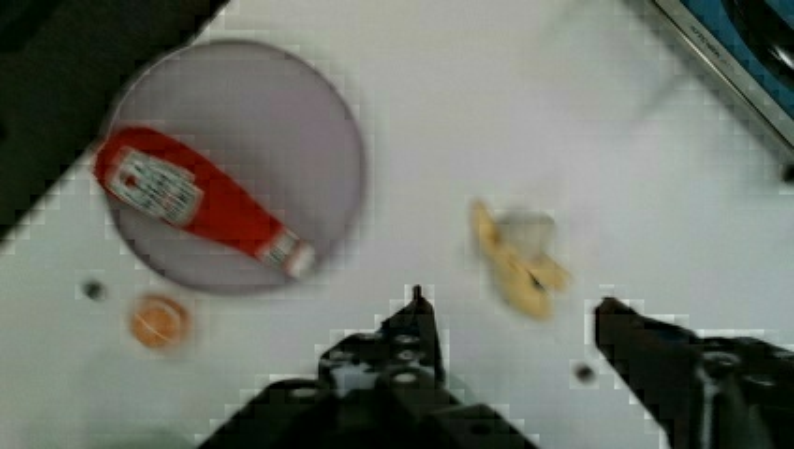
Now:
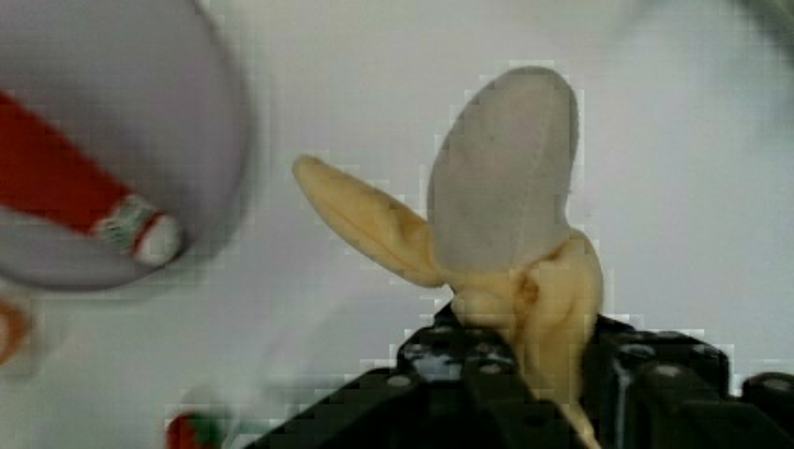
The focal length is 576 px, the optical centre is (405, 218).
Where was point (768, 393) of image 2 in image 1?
on the gripper
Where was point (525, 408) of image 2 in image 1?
on the gripper
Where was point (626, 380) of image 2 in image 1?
on the gripper
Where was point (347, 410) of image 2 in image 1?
on the gripper
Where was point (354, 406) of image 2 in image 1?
on the gripper
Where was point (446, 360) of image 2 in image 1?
on the gripper
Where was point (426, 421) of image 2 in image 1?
on the gripper
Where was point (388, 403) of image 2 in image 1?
on the gripper
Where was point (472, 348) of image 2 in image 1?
on the gripper
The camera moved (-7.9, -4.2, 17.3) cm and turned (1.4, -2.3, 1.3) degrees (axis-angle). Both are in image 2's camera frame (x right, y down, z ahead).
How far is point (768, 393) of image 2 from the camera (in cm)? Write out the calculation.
Match in image 1: it moves with the camera, so can't triangulate
Estimated depth ≈ 10.8 cm
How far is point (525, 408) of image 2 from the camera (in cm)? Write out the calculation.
Match in image 1: it moves with the camera, so can't triangulate
Estimated depth ≈ 8.9 cm
